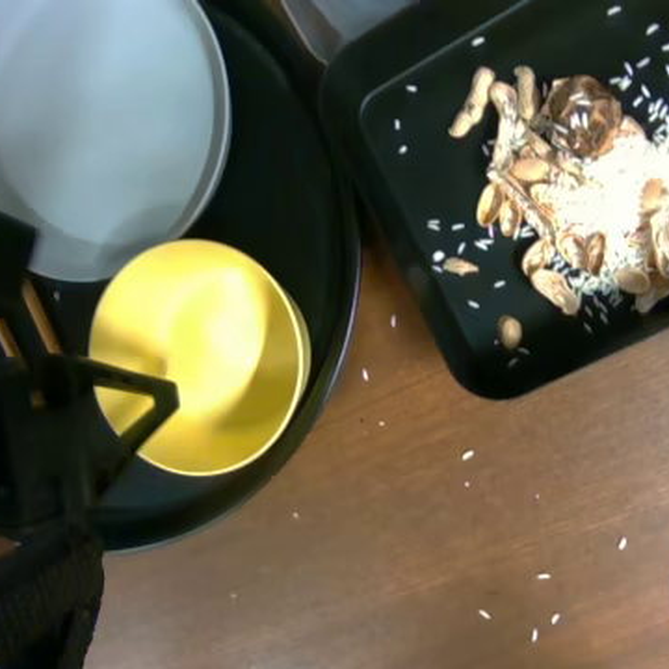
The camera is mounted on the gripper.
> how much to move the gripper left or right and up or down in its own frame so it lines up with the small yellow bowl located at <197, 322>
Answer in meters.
0.109 meters left / 0.067 meters down.
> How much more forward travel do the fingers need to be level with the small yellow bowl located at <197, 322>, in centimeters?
Around 24.5 centimeters.
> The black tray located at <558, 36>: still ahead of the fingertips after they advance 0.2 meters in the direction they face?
Yep.
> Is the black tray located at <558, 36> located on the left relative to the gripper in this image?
Nope.
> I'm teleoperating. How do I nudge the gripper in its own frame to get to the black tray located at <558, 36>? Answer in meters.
0.086 meters right / 0.082 meters up / 0.270 meters forward.
